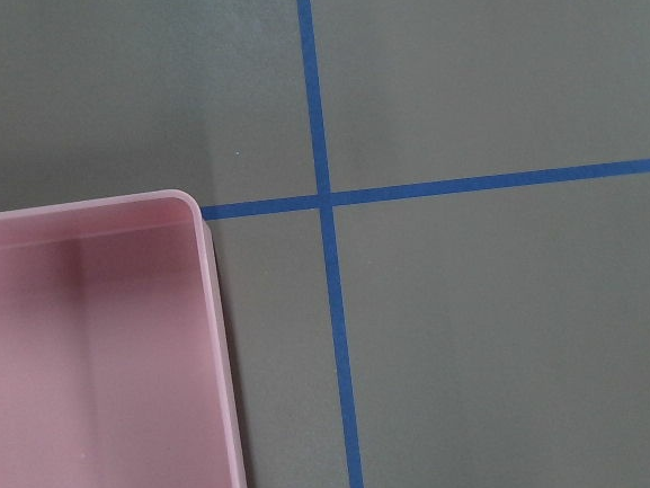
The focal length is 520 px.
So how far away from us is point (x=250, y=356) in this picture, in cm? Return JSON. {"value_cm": 38}
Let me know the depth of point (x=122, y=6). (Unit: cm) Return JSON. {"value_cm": 38}
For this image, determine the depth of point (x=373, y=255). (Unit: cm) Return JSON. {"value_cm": 39}
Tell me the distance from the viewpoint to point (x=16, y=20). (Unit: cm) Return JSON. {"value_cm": 37}
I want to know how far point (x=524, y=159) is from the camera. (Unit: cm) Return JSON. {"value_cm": 40}
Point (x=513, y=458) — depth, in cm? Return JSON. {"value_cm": 39}
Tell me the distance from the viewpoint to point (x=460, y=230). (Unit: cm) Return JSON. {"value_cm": 39}
